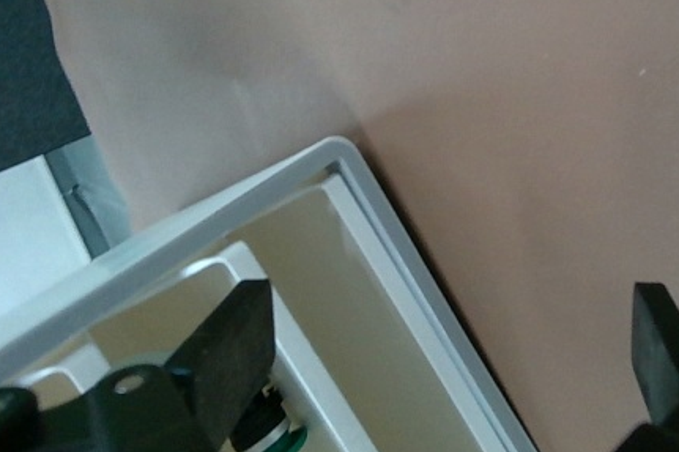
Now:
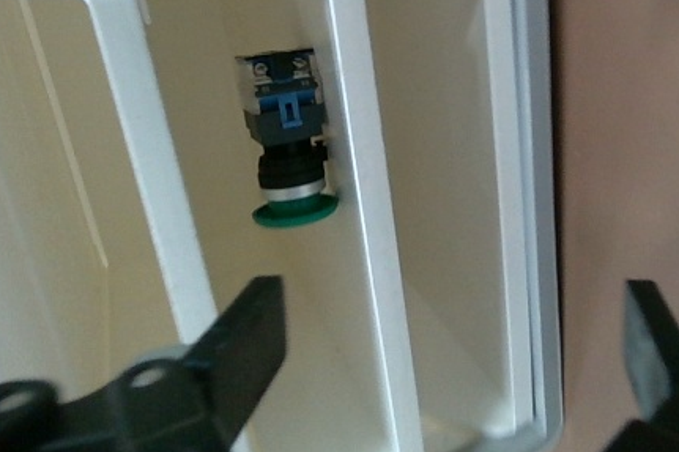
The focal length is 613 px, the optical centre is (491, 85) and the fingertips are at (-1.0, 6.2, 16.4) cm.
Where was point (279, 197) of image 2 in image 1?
[257, 451]
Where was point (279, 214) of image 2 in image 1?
out of view
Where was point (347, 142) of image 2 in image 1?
[294, 378]
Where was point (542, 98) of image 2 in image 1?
[416, 262]
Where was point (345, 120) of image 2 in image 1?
[284, 357]
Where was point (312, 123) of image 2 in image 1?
[258, 377]
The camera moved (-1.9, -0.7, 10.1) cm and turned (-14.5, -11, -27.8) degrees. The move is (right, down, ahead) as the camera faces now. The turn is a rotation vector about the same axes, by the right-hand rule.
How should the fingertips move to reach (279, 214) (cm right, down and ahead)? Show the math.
In image 1: out of view, so can't triangulate
Estimated depth ≈ 27.9 cm
Right of the camera = (x - centre x) * depth / focal length = (279 - 491) * 27.9 / 613 = -9.6 cm
Down from the camera = (y - centre y) * depth / focal length = (214 - 85) * 27.9 / 613 = 5.9 cm
Offset = (right, down, depth) - fingertips = (-9.6, 5.9, 27.9) - (-1.0, 6.2, 16.4) = (-8.6, -0.3, 11.5) cm
Between the fingers? no
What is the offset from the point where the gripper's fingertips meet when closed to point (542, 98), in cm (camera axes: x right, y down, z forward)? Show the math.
In image 1: (416, 262)
Lens distortion: small
Corrected for the turn = (416, 262) rotated by (14.5, 11, 27.8) degrees = (496, 81)
Shift in x = 496 - 542 = -46 px
Pixels from centre = 496 - 491 = 5 px
Depth = (focal length * move right - pixels from centre * move ahead) / shift = (613 * (-1.9) - 5 * 10.1) / (-46) = (-1164.7 - 50.5) / (-46) = -1215.2 / (-46) = 26.4 cm
Right of the camera = (x - centre x) * depth / focal length = (542 - 491) * 26.4 / 613 = 2.2 cm
Down from the camera = (y - centre y) * depth / focal length = (98 - 85) * 26.4 / 613 = 0.6 cm
Offset = (right, down, depth) - fingertips = (2.2, 0.6, 26.4) - (-1.0, 6.2, 16.4) = (3.2, -5.6, 10.0) cm
Between the fingers? no
